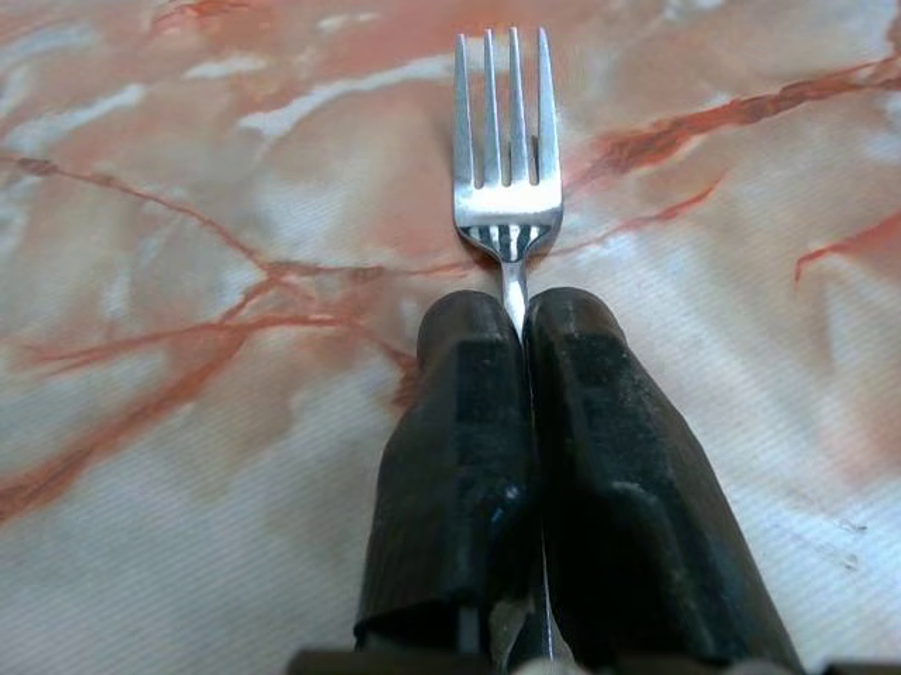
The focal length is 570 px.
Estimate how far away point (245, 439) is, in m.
0.105
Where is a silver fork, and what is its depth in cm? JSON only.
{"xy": [508, 214], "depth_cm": 12.4}
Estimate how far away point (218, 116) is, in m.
0.150
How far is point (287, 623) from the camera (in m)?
0.089
